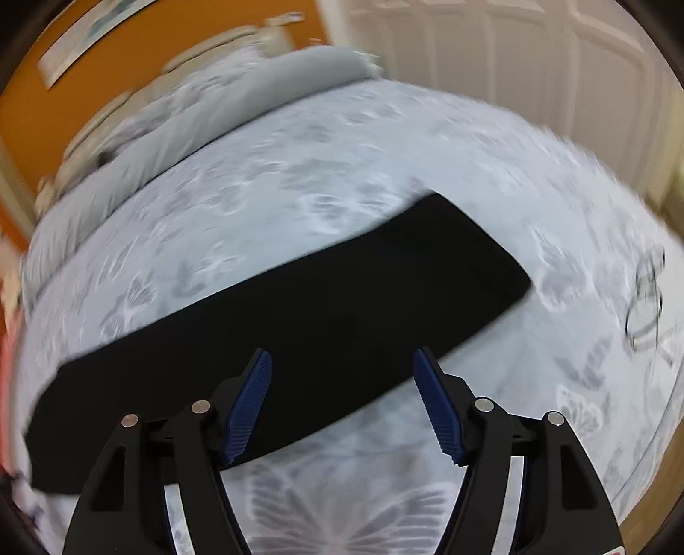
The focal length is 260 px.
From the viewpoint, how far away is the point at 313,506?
12.7 cm

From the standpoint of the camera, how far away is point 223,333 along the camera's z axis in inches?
8.37

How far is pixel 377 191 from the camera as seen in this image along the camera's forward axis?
11.05 inches

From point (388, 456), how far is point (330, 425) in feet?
0.143

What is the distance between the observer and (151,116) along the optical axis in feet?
2.473

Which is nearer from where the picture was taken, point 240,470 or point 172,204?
point 240,470

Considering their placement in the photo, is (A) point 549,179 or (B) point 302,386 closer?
(B) point 302,386

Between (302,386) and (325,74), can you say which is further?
(325,74)

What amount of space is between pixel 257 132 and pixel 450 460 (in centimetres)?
68.8

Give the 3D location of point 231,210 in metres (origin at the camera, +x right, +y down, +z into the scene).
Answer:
(-0.157, -0.109, 0.338)

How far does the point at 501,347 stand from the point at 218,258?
294 mm

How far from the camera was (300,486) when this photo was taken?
0.137 m

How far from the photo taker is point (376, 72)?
2.034 feet

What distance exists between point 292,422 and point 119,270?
0.440m

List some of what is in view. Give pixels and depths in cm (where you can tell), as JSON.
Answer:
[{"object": "pants", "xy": [321, 299], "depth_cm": 20.9}, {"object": "orange wall", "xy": [149, 51]}]

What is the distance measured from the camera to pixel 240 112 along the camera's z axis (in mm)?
590

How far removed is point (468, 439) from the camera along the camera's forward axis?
0.063 m

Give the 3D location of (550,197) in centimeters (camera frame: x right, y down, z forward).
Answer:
(23.5, -10.3, 22.0)
